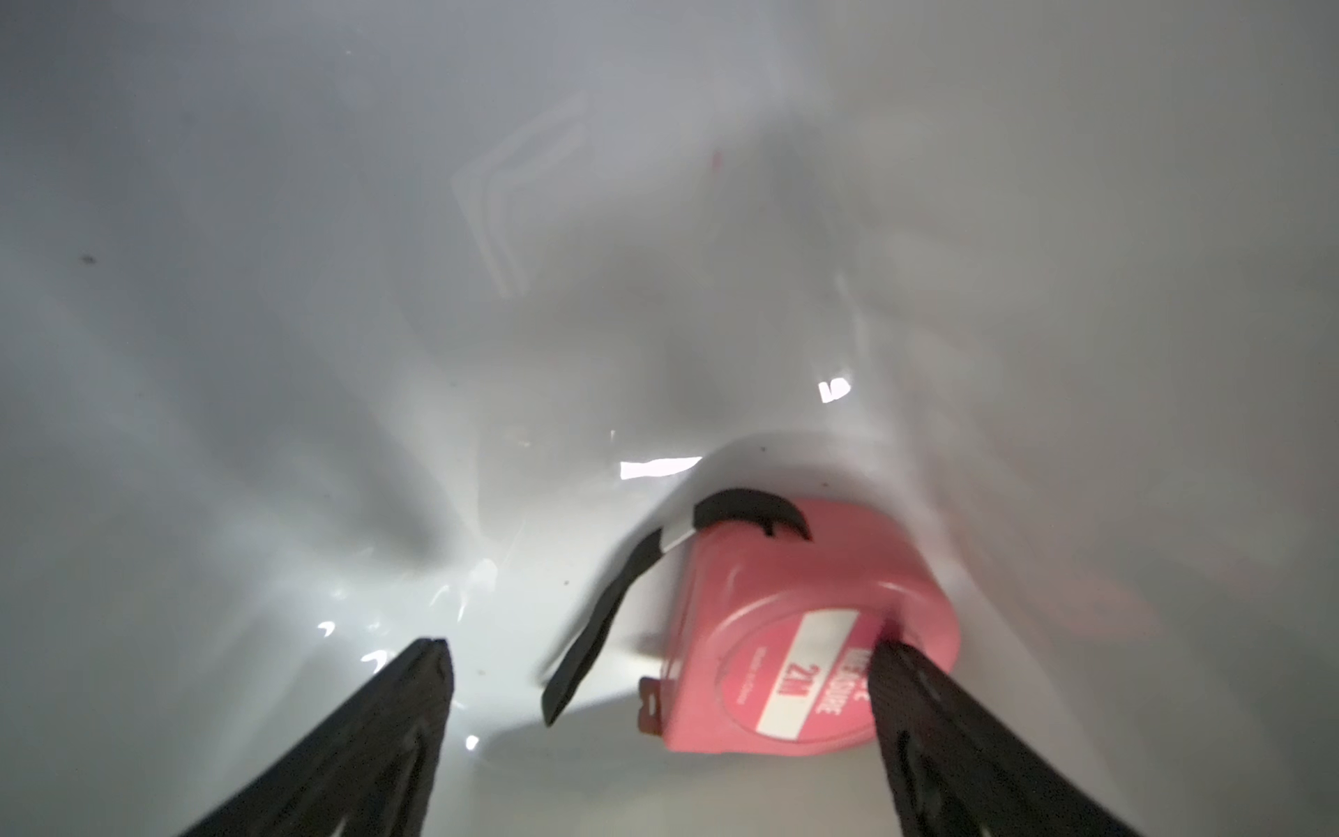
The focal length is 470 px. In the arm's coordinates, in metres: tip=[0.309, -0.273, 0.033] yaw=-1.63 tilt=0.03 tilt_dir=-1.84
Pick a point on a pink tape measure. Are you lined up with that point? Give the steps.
Pink tape measure: pixel (798, 637)
Spot straight below the gripper: (661, 612)
Offset right in the picture ≈ 0.026 m
Offset up in the picture ≈ 0.010 m (measured parallel to the ground, though from here the point appears below the landing spot)
Picture right, in the arm's axes = (cos(yaw), sin(yaw)) = (cos(-1.63), sin(-1.63)) = (-0.059, -0.998)
Picture up, in the arm's axes = (-sin(yaw), cos(yaw)) = (0.998, -0.059)
Move = offset right · picture right + offset up · picture up = 0.026 · (-0.059, -0.998) + 0.010 · (0.998, -0.059) = (0.008, -0.027) m
Target = tip + move = (0.309, -0.273) + (0.008, -0.027) = (0.317, -0.300) m
Distance to move = √(0.008² + (-0.027)²) = 0.028 m
Lined up (within 0.02 m)? 0.028 ≥ 0.02, so no
